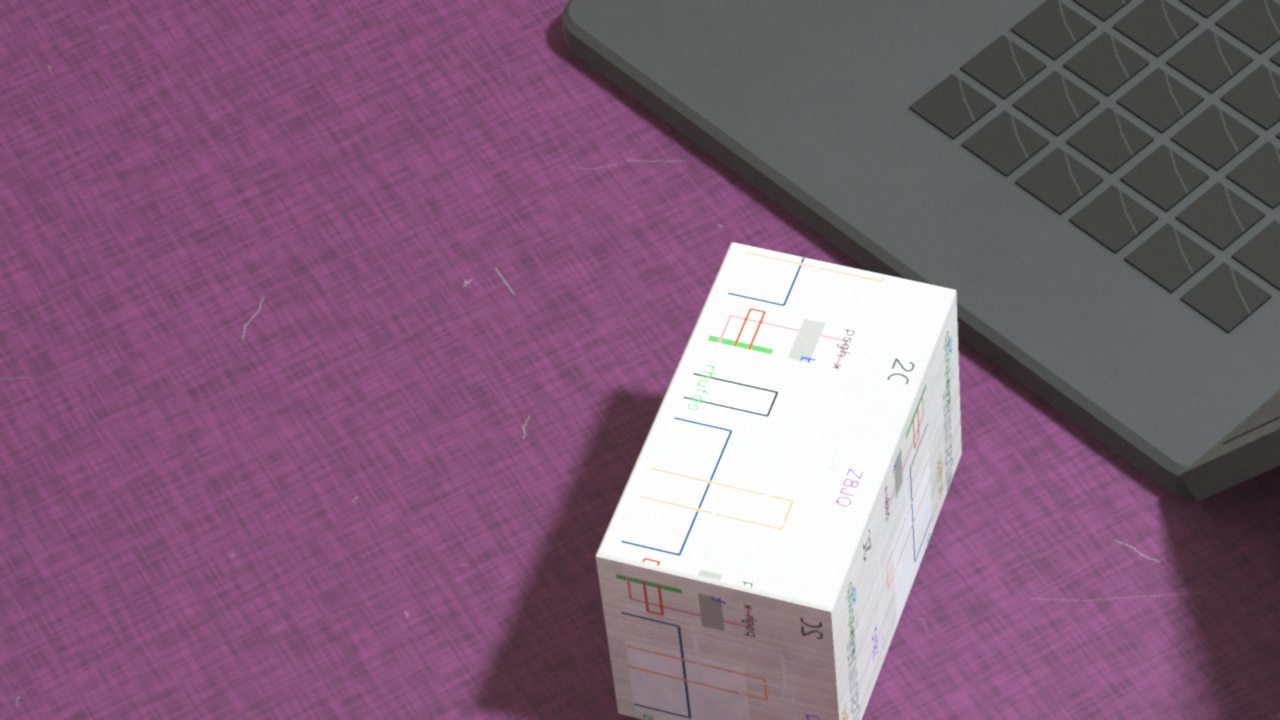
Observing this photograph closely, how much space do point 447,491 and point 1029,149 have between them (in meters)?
0.176

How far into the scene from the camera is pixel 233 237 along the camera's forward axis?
113.3 cm

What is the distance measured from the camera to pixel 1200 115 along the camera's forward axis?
1116 mm

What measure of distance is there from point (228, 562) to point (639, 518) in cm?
13.2

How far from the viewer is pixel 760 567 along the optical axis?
971 mm

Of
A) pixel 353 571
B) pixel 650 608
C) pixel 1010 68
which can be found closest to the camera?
pixel 650 608

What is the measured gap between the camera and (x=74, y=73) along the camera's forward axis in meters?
1.175

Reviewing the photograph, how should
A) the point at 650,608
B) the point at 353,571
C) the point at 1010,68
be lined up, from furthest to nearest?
the point at 1010,68 > the point at 353,571 > the point at 650,608

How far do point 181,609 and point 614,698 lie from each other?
111 millimetres

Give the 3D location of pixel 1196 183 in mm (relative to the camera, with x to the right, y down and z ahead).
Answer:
(142, -45, 1101)

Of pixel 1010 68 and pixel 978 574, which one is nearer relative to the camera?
pixel 978 574

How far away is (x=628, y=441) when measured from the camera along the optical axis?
1079 mm

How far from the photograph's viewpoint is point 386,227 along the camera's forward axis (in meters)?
1.131

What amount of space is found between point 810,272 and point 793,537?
0.078 meters

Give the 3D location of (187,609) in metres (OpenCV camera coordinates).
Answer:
(-0.111, 0.061, 1.057)

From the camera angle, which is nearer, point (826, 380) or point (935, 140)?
point (826, 380)

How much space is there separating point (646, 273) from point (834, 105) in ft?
0.223

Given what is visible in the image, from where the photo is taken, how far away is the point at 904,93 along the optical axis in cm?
113.0

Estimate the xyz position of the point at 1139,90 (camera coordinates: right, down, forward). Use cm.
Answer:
(13.0, -7.0, 112.3)

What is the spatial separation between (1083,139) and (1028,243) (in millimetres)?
37

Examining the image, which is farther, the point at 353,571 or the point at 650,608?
the point at 353,571

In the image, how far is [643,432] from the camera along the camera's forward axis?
1081mm

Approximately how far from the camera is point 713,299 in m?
1.022
